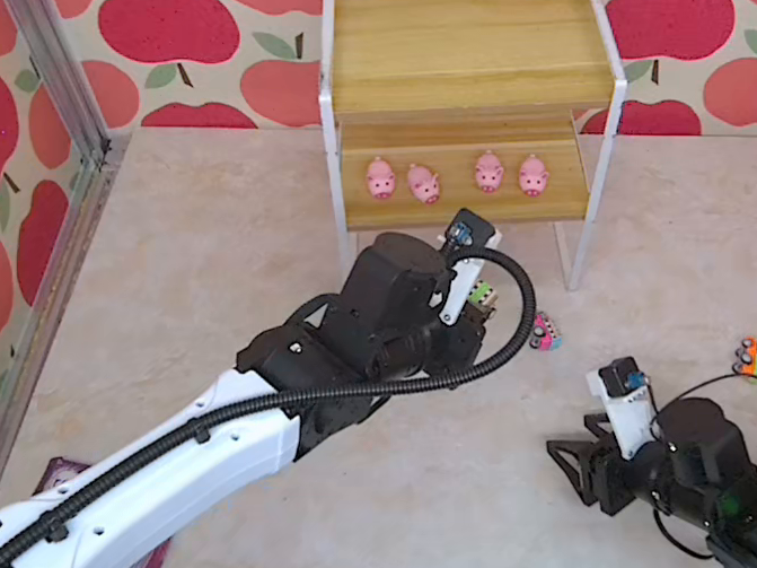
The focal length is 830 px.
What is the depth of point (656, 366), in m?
1.00
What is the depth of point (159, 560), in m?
0.85
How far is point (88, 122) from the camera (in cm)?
121.9
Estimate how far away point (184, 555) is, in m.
0.86
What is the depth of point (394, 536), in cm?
87.1
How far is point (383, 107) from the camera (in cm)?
80.2
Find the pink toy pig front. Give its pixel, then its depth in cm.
(533, 174), 95.0 cm
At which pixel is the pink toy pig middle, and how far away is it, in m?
(424, 185), 0.936 m
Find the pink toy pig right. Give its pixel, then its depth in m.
(380, 180), 0.943 m
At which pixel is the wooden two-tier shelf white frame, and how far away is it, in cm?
(447, 105), 80.2 cm
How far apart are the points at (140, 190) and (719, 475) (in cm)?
86.8
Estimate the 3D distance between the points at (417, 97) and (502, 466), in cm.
42.0
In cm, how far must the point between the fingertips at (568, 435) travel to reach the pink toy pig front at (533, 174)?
29.4
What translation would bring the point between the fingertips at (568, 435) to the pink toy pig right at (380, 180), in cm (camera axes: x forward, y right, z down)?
3.6, -20.9, -28.2
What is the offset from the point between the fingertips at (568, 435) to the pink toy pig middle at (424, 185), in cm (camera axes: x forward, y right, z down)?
2.9, -15.8, -27.5
